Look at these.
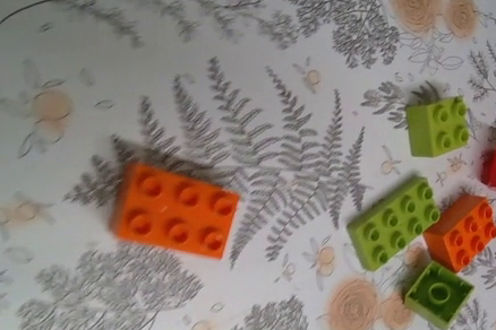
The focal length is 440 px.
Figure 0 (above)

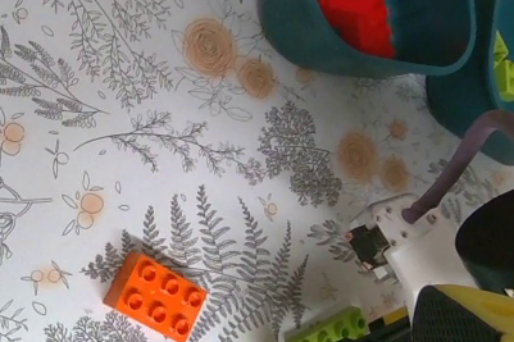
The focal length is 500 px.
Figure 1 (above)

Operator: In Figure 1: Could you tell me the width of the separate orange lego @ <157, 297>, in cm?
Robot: 3.3 cm
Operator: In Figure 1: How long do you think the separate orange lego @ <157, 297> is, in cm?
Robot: 5.1 cm, roughly.
